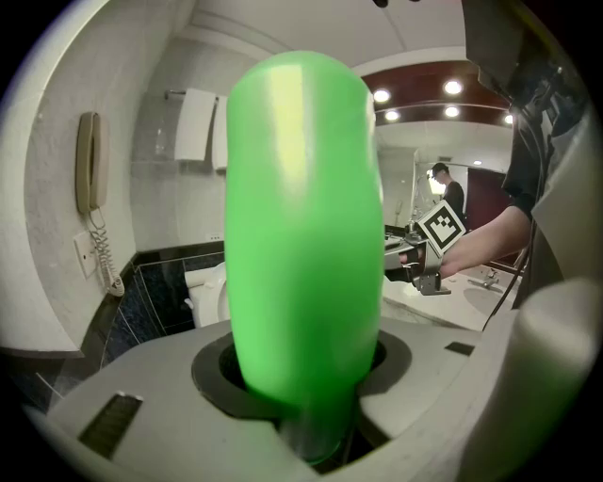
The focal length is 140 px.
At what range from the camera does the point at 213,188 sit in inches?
25.27

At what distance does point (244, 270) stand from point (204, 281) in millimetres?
772

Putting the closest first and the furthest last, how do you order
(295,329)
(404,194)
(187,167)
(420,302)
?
(295,329) < (420,302) < (187,167) < (404,194)

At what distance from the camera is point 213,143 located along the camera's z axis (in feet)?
1.753

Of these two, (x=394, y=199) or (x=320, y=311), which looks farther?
(x=394, y=199)

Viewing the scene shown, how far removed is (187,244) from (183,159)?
0.402 meters

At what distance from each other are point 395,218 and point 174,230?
110.76 inches

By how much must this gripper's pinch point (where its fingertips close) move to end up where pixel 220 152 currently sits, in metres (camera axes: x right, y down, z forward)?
(-0.364, -0.436, 0.433)

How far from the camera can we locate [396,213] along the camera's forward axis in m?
2.170

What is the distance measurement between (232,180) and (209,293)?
631mm

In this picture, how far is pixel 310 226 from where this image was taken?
0.145 feet

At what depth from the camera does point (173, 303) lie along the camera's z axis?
0.587 m

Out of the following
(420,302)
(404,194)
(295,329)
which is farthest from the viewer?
(404,194)

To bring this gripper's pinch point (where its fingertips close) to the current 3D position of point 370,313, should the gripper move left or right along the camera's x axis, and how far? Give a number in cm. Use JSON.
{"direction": "right", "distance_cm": 2.2}

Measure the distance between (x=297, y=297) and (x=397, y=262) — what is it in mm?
226

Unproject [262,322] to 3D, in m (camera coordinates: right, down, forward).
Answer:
(-0.014, 0.032, 0.047)

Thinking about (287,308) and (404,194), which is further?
(404,194)

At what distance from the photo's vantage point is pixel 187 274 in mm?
590

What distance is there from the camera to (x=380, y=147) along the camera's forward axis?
2010 mm

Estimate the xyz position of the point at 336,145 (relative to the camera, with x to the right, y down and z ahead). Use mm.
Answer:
(13, -33, 45)

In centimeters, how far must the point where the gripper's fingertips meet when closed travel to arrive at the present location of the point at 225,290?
60.9

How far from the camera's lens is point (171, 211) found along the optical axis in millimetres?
528

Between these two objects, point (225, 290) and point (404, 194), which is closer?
point (225, 290)

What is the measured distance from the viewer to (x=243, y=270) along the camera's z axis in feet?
0.162

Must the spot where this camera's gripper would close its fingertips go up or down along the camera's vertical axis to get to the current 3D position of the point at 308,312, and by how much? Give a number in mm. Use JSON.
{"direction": "up", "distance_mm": 28}

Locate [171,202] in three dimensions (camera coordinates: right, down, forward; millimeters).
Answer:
(-596, -158, 518)

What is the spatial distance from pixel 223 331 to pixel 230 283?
0.127 feet
